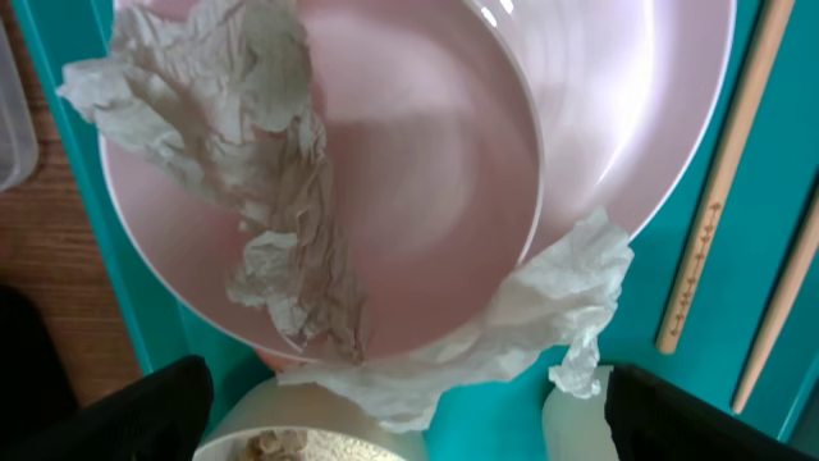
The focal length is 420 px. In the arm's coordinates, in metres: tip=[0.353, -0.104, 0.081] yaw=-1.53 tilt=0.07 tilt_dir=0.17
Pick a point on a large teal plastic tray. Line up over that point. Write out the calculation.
Large teal plastic tray: at (484, 428)
Where the gripper would land: (410, 250)
Offset right in the image: about 0.039 m
Offset up in the image: about -0.109 m
Image right, in the arm's axes = (cos(yaw), sin(yaw)) = (cos(-1.53), sin(-1.53)) = (0.041, -0.999)
Image up, in the arm's axes = (-sin(yaw), cos(yaw)) = (0.999, 0.041)
Move = offset right * image right + offset up * image up = 0.039 * (0.041, -0.999) + (-0.109) * (0.999, 0.041) = (-0.107, -0.043) m
Goal = tip + move = (0.353, -0.104) + (-0.107, -0.043) = (0.246, -0.147) m
Length of the move = sqrt((-0.107)^2 + (-0.043)^2) = 0.115 m
Lined up to begin with (within 0.02 m)? 0.115 >= 0.02, so no
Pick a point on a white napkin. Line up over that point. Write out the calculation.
White napkin: at (553, 306)
Where the gripper would land: (410, 250)
Offset right in the image: about 0.040 m
Offset up in the image: about 0.005 m (measured in the arm's xy plane; from this camera angle, the point appears below the landing spot)
Image right, in the arm's axes = (cos(yaw), sin(yaw)) = (cos(-1.53), sin(-1.53)) = (0.041, -0.999)
Image up, in the arm's axes = (-sin(yaw), cos(yaw)) = (0.999, 0.041)
Move = offset right * image right + offset up * image up = 0.040 * (0.041, -0.999) + 0.005 * (0.999, 0.041) = (0.007, -0.040) m
Goal = tip + move = (0.353, -0.104) + (0.007, -0.040) = (0.360, -0.144) m
Length of the move = sqrt(0.007^2 + (-0.040)^2) = 0.041 m
Lined up to begin with (within 0.02 m)? 0.041 >= 0.02, so no
